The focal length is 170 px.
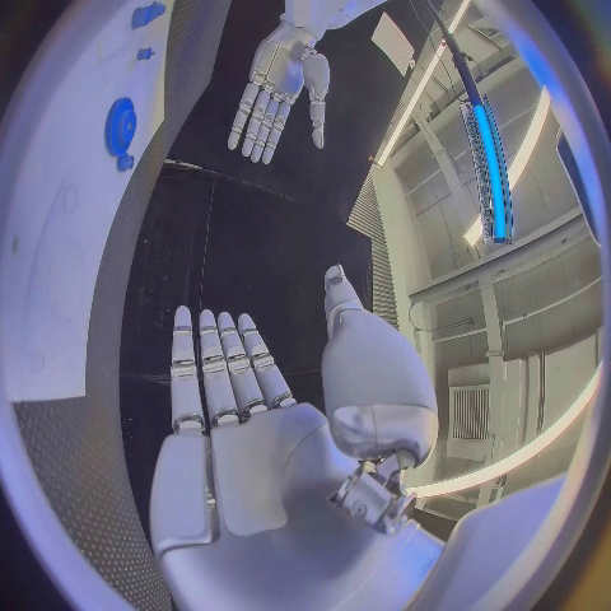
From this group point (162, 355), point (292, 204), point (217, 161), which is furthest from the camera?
point (292, 204)

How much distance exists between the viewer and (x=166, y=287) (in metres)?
0.628

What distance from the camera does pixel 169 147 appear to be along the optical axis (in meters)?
0.271

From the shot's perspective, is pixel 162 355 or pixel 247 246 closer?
pixel 162 355

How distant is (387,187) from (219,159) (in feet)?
6.701

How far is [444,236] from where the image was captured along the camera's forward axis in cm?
177.1

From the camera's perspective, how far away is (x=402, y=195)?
209.4 cm

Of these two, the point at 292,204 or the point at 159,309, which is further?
the point at 292,204

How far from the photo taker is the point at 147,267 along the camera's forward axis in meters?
0.576

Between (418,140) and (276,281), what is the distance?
8.988ft

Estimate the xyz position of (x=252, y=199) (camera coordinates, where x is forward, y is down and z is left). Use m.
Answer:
(0.868, -0.470, 0.260)

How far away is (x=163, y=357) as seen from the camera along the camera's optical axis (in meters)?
0.597

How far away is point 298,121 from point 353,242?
73.1 cm

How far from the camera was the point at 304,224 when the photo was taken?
99.6 cm

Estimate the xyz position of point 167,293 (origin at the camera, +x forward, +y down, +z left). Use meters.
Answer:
(0.629, -0.042, 0.581)

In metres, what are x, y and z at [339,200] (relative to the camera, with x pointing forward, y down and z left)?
(1.071, -0.568, -0.267)

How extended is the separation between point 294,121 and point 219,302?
0.817m

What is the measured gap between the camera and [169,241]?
645 mm

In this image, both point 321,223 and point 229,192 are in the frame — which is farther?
point 321,223

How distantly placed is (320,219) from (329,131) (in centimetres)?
44.0

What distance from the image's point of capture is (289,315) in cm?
87.3

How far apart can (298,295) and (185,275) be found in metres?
0.566

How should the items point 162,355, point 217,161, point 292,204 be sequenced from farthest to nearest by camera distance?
point 292,204 > point 217,161 > point 162,355
